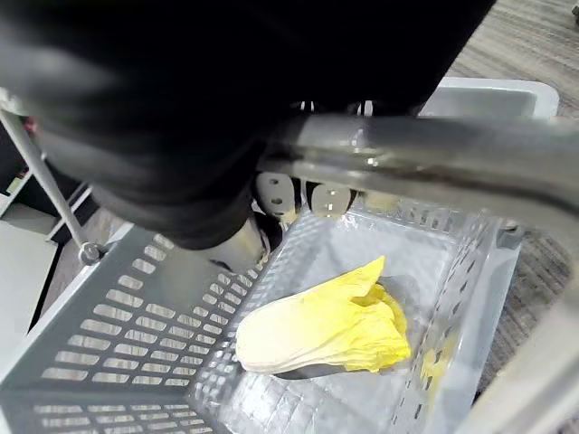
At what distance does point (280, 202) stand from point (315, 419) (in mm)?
276

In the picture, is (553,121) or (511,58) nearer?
(553,121)

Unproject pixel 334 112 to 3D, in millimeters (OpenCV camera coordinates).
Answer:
(12, -26, 63)

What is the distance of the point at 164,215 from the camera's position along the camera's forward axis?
6.6 centimetres

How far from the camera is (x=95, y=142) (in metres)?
0.048

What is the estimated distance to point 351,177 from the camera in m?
0.060

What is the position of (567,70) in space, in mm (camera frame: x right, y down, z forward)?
(607, -334, 560)

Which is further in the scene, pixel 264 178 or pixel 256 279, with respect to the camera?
pixel 256 279

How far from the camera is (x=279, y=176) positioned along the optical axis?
0.082 metres

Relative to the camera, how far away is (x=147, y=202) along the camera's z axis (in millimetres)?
62

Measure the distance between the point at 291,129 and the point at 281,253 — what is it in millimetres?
304

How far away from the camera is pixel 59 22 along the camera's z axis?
0.117 ft

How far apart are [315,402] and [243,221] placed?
0.274 meters

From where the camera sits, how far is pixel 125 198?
0.061 meters

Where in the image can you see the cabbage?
[317,330]

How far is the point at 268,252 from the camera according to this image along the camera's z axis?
11.0cm

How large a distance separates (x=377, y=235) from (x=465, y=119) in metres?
0.315

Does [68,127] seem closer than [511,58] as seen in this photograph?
Yes
